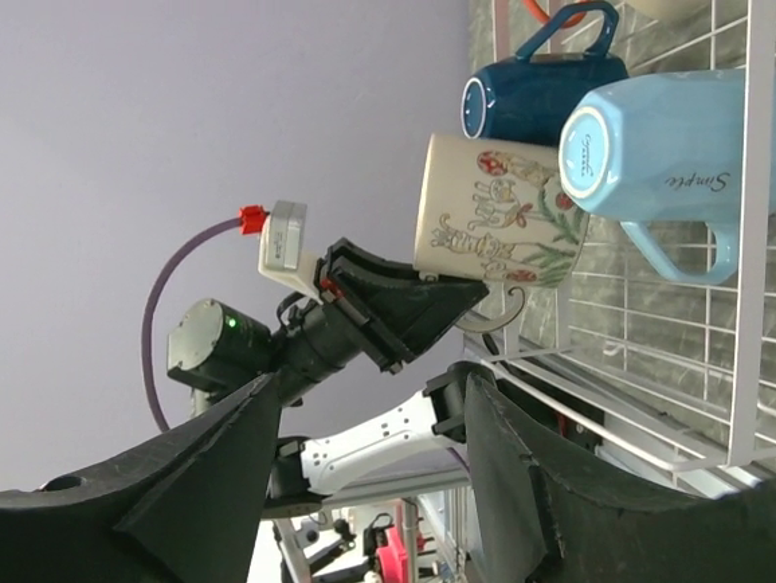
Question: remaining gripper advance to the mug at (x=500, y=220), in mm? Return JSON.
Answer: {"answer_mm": 197}

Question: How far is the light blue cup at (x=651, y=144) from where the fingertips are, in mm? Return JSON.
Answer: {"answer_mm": 192}

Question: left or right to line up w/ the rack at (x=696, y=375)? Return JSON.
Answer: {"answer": "right"}

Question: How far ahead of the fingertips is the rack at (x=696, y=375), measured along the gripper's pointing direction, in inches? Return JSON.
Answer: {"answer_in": 6.1}

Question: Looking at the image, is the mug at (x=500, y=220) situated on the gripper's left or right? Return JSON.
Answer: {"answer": "right"}

